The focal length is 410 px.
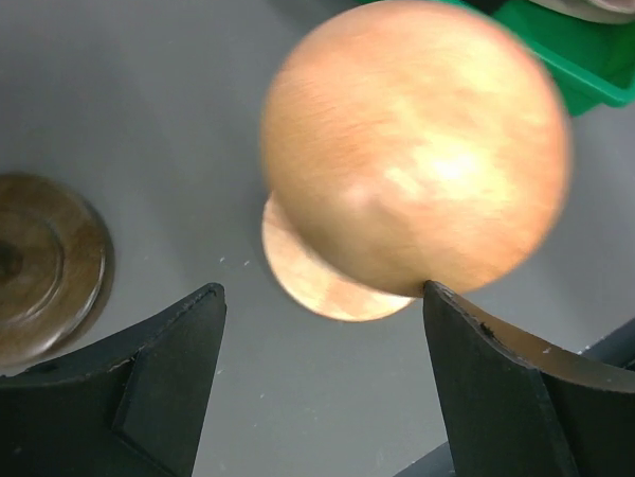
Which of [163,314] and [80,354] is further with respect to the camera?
[163,314]

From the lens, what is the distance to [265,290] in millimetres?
355

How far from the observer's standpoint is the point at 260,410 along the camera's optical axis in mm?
338

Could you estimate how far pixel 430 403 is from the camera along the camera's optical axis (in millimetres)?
348

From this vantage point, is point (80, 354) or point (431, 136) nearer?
point (80, 354)

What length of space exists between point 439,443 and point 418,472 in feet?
0.095

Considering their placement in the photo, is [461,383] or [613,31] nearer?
[461,383]

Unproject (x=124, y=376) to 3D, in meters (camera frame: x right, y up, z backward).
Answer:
(-0.036, -0.026, -0.077)

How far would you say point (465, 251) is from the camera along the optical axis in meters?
0.142

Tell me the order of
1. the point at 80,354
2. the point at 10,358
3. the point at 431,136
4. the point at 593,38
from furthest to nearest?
the point at 593,38
the point at 10,358
the point at 431,136
the point at 80,354

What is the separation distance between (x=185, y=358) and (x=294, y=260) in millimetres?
231

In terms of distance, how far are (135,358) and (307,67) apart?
0.114m

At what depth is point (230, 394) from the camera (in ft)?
1.111

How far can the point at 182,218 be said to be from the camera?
362 millimetres

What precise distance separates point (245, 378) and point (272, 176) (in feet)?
0.770

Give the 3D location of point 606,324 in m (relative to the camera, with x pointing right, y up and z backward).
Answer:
(0.263, -0.078, -0.370)

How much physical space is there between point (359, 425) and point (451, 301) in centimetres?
26.0

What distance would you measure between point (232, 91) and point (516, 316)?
33.1 centimetres

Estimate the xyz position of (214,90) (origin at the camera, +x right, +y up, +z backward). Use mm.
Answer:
(-96, 138, -385)

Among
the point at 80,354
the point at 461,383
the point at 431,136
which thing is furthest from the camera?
the point at 431,136

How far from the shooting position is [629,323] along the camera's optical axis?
373mm

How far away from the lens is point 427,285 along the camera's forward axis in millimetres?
144

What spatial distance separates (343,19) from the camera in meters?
0.159
